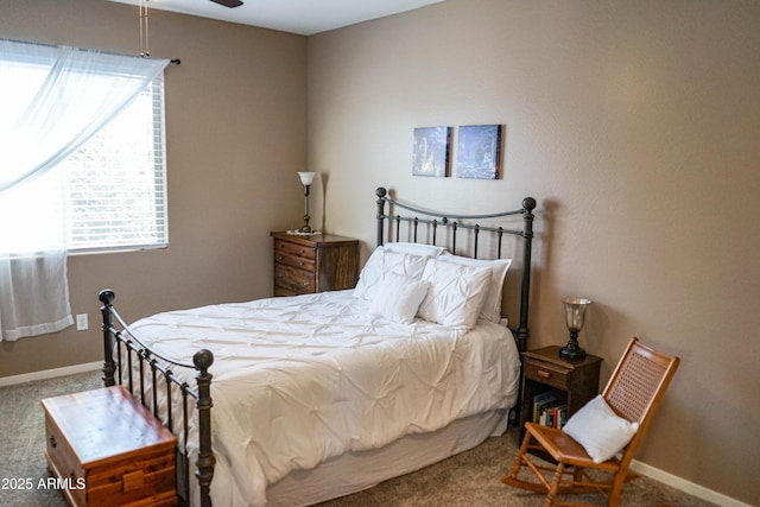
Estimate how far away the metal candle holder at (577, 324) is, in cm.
327.1
